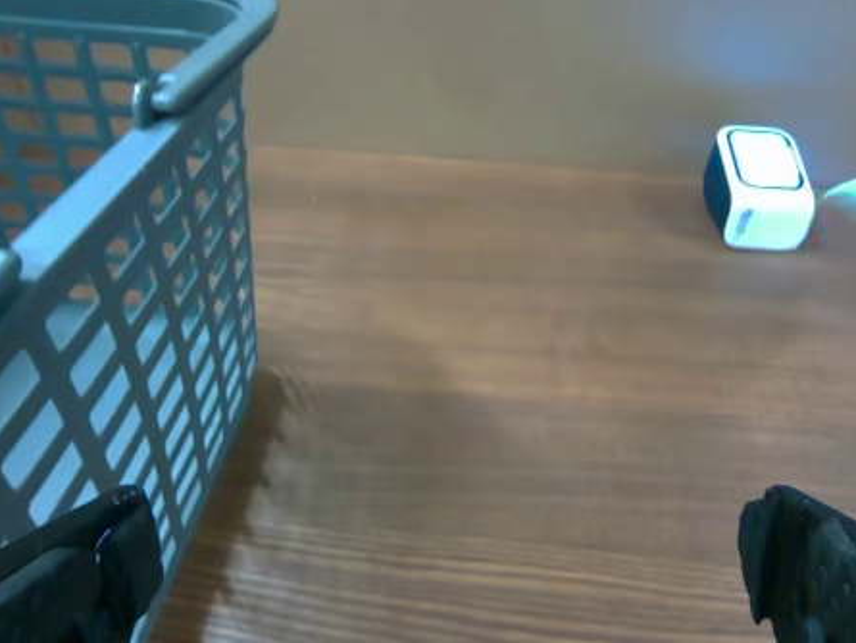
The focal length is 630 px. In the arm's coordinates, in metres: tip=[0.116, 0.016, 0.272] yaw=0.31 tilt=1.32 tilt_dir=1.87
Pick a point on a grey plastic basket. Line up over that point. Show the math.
Grey plastic basket: at (49, 362)
Going straight down, the gripper lands: below the picture
Offset right in the picture: about -0.125 m
Offset up in the picture: about 0.084 m
Picture right, in the arm's axes = (cos(yaw), sin(yaw)) = (cos(0.31), sin(0.31)) = (0.952, 0.305)
Picture up, in the arm's axes = (-sin(yaw), cos(yaw)) = (-0.305, 0.952)
Move = offset right * picture right + offset up * picture up = -0.125 * (0.952, 0.305) + 0.084 * (-0.305, 0.952) = (-0.145, 0.042) m
Target = tip + move = (0.116, 0.016) + (-0.145, 0.042) = (-0.029, 0.058) m
Length of the move = sqrt((-0.145)^2 + 0.042^2) = 0.151 m
Lined up before moving (within 0.02 m)? 0.151 >= 0.02, so no
